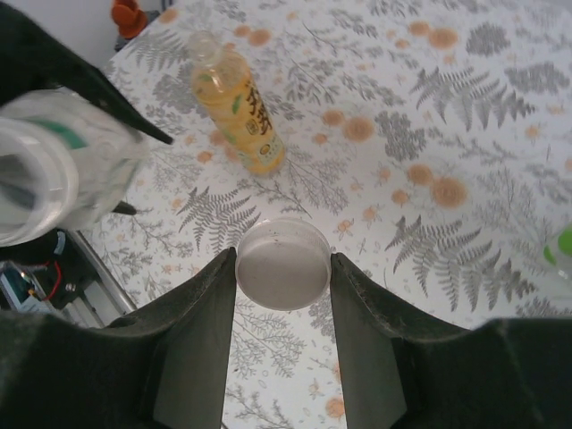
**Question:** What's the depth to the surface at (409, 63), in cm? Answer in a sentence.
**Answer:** The estimated depth of the surface at (409, 63) from the camera is 51.2 cm.

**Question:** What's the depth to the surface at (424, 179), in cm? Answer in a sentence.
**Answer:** The estimated depth of the surface at (424, 179) from the camera is 43.9 cm.

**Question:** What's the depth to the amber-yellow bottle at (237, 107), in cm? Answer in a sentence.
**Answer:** The estimated depth of the amber-yellow bottle at (237, 107) from the camera is 35.8 cm.

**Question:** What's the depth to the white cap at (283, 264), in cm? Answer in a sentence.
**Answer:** The estimated depth of the white cap at (283, 264) from the camera is 13.7 cm.

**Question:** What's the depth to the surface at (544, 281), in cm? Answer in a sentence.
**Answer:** The estimated depth of the surface at (544, 281) from the camera is 36.6 cm.

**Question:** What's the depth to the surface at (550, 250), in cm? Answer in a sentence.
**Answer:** The estimated depth of the surface at (550, 250) from the camera is 34.0 cm.

